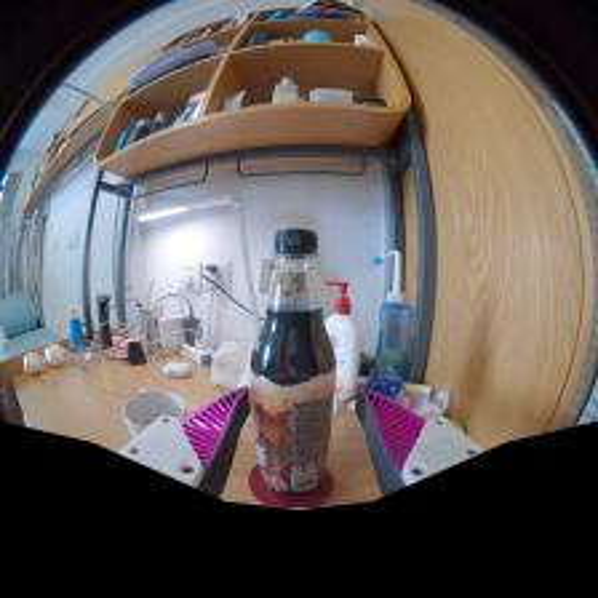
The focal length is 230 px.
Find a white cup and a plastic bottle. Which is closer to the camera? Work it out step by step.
White cup: pixel (142, 407), depth ≈ 21.1 cm
Plastic bottle: pixel (292, 380), depth ≈ 12.7 cm
Depths: 12.7 < 21.1
Answer: plastic bottle
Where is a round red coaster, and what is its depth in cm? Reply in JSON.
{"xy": [257, 489], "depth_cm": 17.1}
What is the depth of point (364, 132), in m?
0.394
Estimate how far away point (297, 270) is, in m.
0.142
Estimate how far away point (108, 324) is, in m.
0.494
